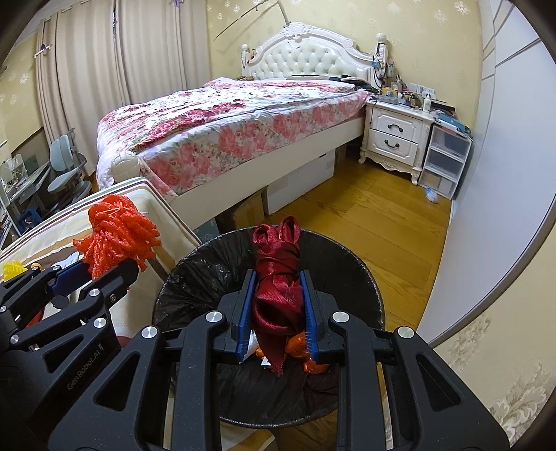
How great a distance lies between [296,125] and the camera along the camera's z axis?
0.958 metres

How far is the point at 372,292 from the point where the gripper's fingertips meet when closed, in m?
0.155

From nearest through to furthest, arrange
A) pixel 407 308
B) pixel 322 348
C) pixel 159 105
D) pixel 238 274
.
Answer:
pixel 322 348
pixel 238 274
pixel 407 308
pixel 159 105

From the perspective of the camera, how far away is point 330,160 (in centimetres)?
141.3

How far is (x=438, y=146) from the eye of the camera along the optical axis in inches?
46.27

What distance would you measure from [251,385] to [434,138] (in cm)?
171.6

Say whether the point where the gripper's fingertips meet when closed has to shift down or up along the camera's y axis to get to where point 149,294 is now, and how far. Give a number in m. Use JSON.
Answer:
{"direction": "down", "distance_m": 0.047}

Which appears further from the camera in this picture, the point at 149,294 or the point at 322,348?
the point at 149,294

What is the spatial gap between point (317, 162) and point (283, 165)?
355mm

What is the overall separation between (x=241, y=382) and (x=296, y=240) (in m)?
0.224

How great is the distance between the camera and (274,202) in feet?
3.878

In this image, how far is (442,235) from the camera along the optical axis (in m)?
1.016

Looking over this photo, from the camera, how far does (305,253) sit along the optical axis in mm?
311

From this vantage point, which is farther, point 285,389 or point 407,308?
point 407,308

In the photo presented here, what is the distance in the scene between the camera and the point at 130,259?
0.117 meters

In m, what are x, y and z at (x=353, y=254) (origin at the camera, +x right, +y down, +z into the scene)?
(0.098, 0.041, 0.269)

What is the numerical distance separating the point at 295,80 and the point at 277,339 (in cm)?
187.4

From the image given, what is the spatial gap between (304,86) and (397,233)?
1.128 meters

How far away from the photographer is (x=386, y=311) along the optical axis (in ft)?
2.425

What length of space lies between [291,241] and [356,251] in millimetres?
953

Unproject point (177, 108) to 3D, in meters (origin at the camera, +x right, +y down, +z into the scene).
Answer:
(-0.549, -0.630, 0.948)

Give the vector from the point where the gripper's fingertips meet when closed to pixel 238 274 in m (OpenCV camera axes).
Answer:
(-0.060, 0.038, 0.178)

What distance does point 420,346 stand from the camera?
0.054m

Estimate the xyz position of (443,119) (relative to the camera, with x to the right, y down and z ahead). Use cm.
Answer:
(117.0, -74.4, 104.3)

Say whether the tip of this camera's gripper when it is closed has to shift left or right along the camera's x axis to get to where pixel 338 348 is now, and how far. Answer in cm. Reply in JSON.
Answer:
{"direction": "right", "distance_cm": 2.0}

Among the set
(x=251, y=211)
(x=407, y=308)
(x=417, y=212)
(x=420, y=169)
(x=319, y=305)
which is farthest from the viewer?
(x=420, y=169)

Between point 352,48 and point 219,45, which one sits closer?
point 352,48
